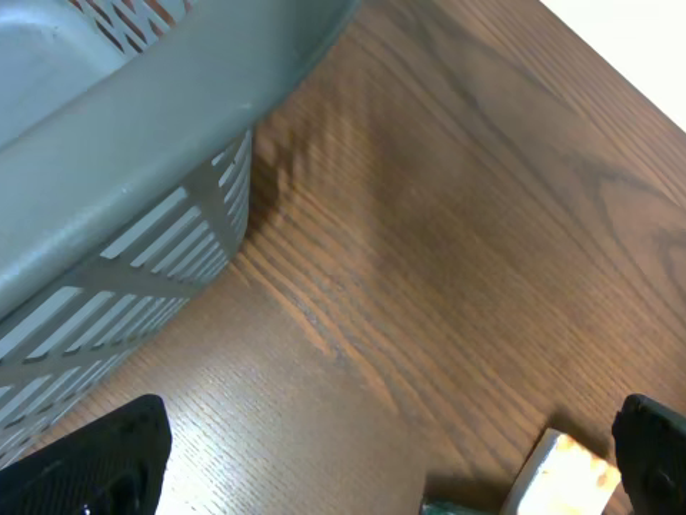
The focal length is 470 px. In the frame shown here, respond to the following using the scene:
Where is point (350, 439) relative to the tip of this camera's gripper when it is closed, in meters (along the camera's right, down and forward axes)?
(-0.002, 0.092, 0.226)

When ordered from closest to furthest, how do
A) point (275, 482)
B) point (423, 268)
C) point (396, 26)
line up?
point (275, 482), point (423, 268), point (396, 26)

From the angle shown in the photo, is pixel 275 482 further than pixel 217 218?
Yes

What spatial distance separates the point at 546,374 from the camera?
339 millimetres

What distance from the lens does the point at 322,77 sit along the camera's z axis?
0.366 metres

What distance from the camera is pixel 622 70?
0.387 m

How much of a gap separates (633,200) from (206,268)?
34.3 cm

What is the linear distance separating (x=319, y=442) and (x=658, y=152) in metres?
0.370

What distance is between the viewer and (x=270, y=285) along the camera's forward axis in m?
0.334

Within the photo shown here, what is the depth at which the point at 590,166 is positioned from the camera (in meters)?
0.372

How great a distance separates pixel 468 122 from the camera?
1.213 feet

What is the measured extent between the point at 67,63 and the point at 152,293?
0.696ft

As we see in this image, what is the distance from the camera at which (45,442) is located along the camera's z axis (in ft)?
1.005

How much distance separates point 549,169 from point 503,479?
0.244 meters

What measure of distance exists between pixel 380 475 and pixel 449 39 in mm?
345

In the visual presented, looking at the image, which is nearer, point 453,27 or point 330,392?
point 330,392

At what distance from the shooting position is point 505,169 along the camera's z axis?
365 millimetres

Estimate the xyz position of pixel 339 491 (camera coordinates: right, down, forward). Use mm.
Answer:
(-2, 158, 314)

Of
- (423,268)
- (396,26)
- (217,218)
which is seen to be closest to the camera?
(217,218)

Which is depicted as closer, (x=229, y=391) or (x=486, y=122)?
(x=229, y=391)

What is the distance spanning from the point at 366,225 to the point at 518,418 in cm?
18.2

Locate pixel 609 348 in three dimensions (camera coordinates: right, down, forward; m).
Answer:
(0.211, 0.072, 0.347)

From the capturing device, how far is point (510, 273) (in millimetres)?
351

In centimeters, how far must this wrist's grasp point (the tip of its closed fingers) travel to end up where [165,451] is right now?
4.7

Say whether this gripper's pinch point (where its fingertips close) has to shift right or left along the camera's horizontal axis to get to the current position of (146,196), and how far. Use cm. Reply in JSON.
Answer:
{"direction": "left", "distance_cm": 4.3}

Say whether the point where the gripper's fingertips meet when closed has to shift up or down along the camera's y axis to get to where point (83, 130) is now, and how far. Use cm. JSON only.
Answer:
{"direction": "up", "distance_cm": 5.6}

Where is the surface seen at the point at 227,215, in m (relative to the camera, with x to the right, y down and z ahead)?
(-0.046, -0.017, 0.195)
